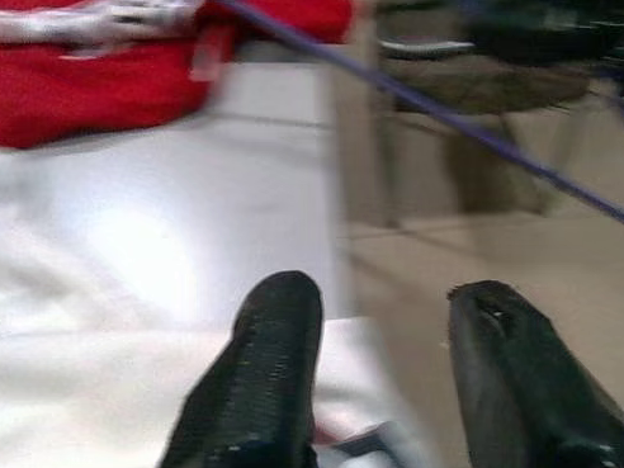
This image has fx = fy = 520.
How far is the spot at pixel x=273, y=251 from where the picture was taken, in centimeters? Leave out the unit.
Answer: 26.1
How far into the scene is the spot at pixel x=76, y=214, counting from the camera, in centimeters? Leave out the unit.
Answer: 29.4
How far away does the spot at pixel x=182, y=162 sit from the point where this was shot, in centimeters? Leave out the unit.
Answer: 31.7
